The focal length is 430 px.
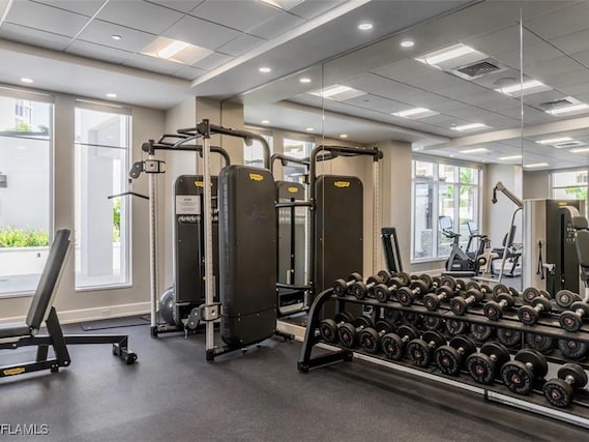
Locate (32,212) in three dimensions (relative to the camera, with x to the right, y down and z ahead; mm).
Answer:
(-3469, -110, 5840)

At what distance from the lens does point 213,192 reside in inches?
217

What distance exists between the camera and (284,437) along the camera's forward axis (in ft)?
8.76

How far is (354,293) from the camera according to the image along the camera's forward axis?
3902 millimetres

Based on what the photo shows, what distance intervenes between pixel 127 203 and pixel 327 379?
14.2 feet

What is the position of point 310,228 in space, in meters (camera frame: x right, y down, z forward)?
(0.18, 0.08, 4.84)

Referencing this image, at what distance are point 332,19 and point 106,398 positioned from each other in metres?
3.61

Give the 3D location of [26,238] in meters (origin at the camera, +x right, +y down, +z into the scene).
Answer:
(-3.52, 0.23, 5.79)

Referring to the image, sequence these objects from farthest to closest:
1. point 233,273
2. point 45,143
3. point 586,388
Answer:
point 45,143
point 233,273
point 586,388

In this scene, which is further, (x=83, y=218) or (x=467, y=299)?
(x=83, y=218)

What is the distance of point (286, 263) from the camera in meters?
5.78

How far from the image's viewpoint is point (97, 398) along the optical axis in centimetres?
334

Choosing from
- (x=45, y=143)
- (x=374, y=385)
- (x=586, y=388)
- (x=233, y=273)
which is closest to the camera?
(x=586, y=388)

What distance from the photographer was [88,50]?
4.73 meters

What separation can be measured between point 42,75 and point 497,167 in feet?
17.0

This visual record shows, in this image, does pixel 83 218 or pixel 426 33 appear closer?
pixel 426 33

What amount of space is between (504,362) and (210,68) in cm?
440

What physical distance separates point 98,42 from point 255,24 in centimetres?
171

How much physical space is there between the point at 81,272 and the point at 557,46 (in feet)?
20.6

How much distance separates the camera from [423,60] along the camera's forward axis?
14.7ft

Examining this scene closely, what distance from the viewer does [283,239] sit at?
5750 mm

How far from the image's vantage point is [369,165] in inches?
193
